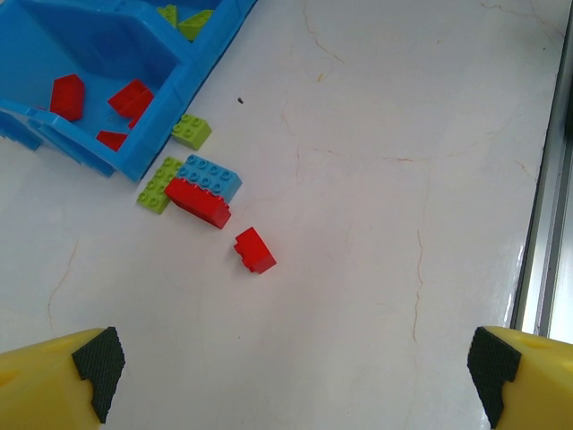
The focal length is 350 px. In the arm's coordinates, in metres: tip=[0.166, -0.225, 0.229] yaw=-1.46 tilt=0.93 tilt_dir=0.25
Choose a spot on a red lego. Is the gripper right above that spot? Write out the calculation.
Red lego: pixel (252, 248)
Spot straight below the gripper: (344, 377)
Error right in the image: about -0.070 m
Error up in the image: about 0.103 m
Image right, in the arm's axes = (cos(yaw), sin(yaw)) = (cos(-1.46), sin(-1.46)) = (0.111, -0.994)
Image up, in the arm's axes = (-sin(yaw), cos(yaw)) = (0.994, 0.111)
Move = error right * image right + error up * image up = -0.070 * (0.111, -0.994) + 0.103 * (0.994, 0.111) = (0.095, 0.081) m
Goal = tip + move = (0.166, -0.225) + (0.095, 0.081) = (0.261, -0.144) m
Distance to move = sqrt(0.095^2 + 0.081^2) = 0.125 m
Lined up (within 0.02 m)? 0.125 >= 0.02, so no
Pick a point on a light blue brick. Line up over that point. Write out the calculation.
Light blue brick: pixel (208, 175)
Spot straight below the gripper: (344, 377)
Error right in the image: about -0.123 m
Error up in the image: about 0.193 m
Image right, in the arm's axes = (cos(yaw), sin(yaw)) = (cos(-1.46), sin(-1.46)) = (0.111, -0.994)
Image up, in the arm's axes = (-sin(yaw), cos(yaw)) = (0.994, 0.111)
Move = error right * image right + error up * image up = -0.123 * (0.111, -0.994) + 0.193 * (0.994, 0.111) = (0.178, 0.144) m
Goal = tip + move = (0.166, -0.225) + (0.178, 0.144) = (0.344, -0.081) m
Distance to move = sqrt(0.178^2 + 0.144^2) = 0.229 m
Lined up before the move (within 0.02 m)? 0.229 >= 0.02, so no
